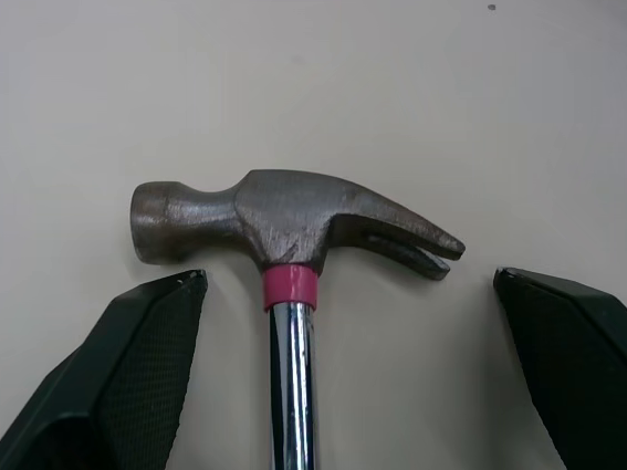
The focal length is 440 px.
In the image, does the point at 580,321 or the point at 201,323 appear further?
the point at 201,323

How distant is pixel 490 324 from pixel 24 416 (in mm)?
89

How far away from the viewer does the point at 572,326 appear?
70 millimetres

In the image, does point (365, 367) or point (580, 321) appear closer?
point (580, 321)

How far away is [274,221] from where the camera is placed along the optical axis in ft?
0.32

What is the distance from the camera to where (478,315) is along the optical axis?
0.10 m

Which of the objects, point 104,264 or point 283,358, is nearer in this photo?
point 283,358

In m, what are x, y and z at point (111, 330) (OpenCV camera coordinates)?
(-0.030, 0.014, 0.065)

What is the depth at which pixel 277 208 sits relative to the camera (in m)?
0.10

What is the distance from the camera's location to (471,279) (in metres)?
0.10

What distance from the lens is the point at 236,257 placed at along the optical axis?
4.30 inches

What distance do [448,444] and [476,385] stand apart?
0.01 metres

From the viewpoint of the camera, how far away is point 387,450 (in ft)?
0.28

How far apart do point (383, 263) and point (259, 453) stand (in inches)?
2.02

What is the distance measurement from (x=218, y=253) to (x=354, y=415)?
50 mm

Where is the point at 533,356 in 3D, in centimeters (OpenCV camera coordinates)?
(4.1, 2.3, 8.1)

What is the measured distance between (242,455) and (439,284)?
0.189 ft

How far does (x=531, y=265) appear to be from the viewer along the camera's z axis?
4.01 inches

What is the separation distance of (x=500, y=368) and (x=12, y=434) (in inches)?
3.48

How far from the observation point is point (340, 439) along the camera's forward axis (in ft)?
0.29

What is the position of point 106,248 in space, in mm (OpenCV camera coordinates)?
(-52, 3, 109)
